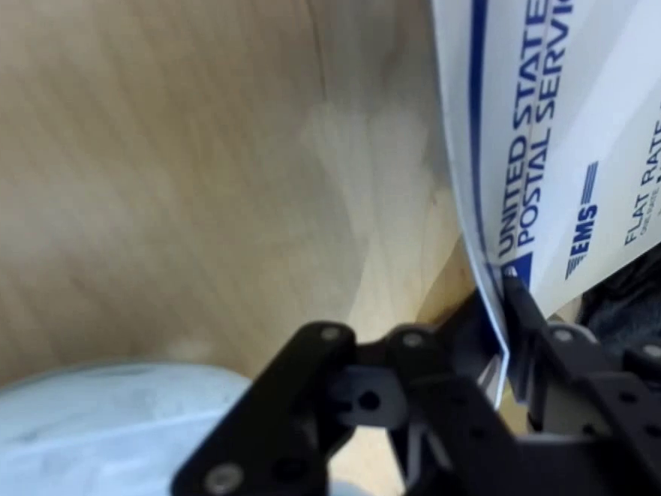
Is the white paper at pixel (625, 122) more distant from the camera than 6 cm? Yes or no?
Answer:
Yes
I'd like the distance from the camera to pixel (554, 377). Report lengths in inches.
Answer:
4.5 in
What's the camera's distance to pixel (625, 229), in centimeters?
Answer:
18.7 cm
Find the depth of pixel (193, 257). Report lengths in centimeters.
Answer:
16.6 cm
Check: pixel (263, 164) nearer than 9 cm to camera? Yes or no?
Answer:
No
